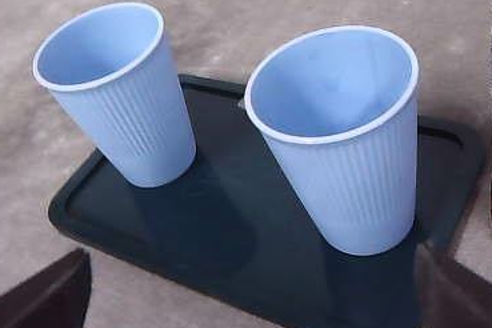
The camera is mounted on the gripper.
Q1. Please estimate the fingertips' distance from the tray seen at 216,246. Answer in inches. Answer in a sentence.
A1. The tray seen at 216,246 lies roughly 9.7 inches from the fingertips.

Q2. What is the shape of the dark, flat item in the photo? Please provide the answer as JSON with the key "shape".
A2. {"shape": "rectangular with rounded corners"}

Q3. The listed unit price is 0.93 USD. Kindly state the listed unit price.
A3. 0.93 USD

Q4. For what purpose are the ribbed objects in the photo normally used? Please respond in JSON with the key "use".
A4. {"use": "holding beverages for drinking"}

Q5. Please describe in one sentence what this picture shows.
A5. The picture shows two light blue cups with ribbed sides standing on a dark tray, which rests on a brownish-grey surface.

